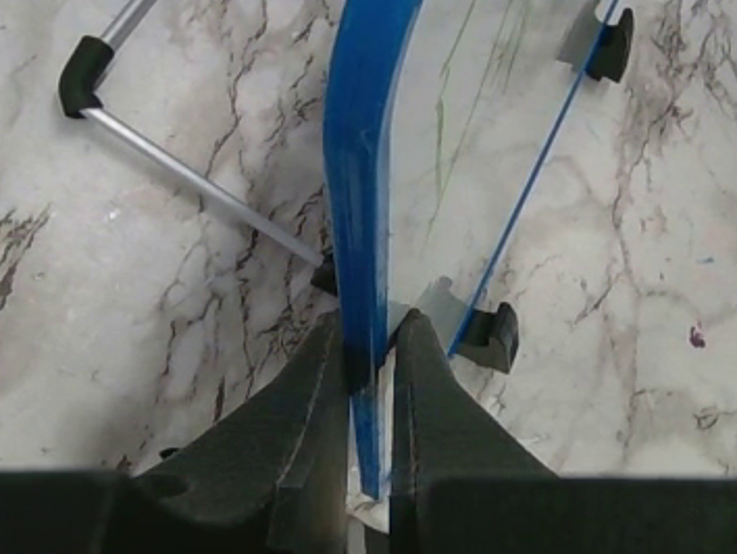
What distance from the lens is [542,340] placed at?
1.007 ft

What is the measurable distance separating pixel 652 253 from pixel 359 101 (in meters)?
0.281

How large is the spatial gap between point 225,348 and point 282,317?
21 millimetres

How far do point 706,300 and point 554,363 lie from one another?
0.286 ft

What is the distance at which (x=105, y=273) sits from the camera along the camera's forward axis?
25.0 centimetres

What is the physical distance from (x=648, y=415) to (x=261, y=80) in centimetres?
19.6

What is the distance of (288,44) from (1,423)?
15.4 cm

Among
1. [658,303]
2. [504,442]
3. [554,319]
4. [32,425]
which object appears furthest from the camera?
[658,303]

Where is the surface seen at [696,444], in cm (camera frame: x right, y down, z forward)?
(13.2, 6.8, 32.6)

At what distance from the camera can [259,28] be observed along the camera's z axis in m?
0.286

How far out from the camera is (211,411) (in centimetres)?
25.3

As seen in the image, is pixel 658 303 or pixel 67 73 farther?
pixel 658 303

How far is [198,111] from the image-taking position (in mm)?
271

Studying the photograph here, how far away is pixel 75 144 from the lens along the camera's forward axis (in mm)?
254

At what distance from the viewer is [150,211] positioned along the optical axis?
259 millimetres

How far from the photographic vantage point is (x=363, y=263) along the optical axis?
0.105 m

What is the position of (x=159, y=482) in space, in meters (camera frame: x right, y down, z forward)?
(-0.019, 0.019, 0.077)

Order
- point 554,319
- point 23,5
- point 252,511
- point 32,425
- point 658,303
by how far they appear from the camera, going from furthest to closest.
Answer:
point 658,303 → point 554,319 → point 23,5 → point 32,425 → point 252,511

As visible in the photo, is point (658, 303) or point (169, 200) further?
point (658, 303)

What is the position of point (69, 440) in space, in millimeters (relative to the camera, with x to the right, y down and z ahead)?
(-84, 46, 237)

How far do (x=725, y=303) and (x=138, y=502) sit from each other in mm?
351

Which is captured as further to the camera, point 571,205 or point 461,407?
point 571,205

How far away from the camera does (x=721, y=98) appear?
376 millimetres
